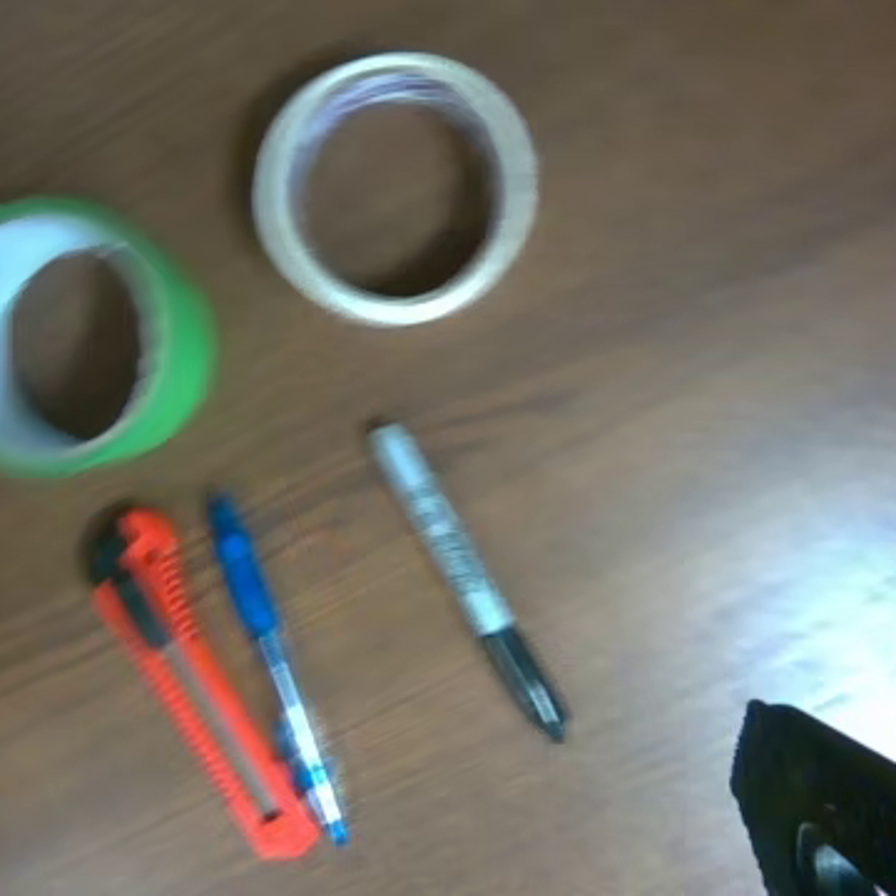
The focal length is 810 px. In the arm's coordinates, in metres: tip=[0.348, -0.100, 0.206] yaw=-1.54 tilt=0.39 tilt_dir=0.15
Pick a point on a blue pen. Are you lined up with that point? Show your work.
Blue pen: pixel (235, 548)
Going straight down, the gripper lands at: (387, 512)
Gap right in the picture: about -0.057 m
Gap up in the picture: about -0.014 m
Picture right, in the arm's axes = (cos(yaw), sin(yaw)) = (cos(-1.54), sin(-1.54)) = (0.031, -1.000)
Picture up, in the arm's axes = (-sin(yaw), cos(yaw)) = (1.000, 0.031)
Move = gap right * picture right + gap up * picture up = -0.057 * (0.031, -1.000) + (-0.014) * (1.000, 0.031) = (-0.016, 0.057) m
Target = tip + move = (0.348, -0.100) + (-0.016, 0.057) = (0.332, -0.043) m
Length of the move = sqrt((-0.016)^2 + 0.057^2) = 0.059 m
Lined up (within 0.02 m)? 0.059 >= 0.02, so no
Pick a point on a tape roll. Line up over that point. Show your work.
Tape roll: pixel (43, 227)
Going straight down, the gripper lands at: (387, 512)
Gap right in the picture: about -0.116 m
Gap up in the picture: about 0.100 m
Picture right, in the arm's axes = (cos(yaw), sin(yaw)) = (cos(-1.54), sin(-1.54)) = (0.031, -1.000)
Picture up, in the arm's axes = (-sin(yaw), cos(yaw)) = (1.000, 0.031)
Move = gap right * picture right + gap up * picture up = -0.116 * (0.031, -1.000) + 0.100 * (1.000, 0.031) = (0.096, 0.119) m
Target = tip + move = (0.348, -0.100) + (0.096, 0.119) = (0.444, 0.019) m
Length of the move = sqrt(0.096^2 + 0.119^2) = 0.153 m
Lined up before the move (within 0.02 m)? 0.153 >= 0.02, so no
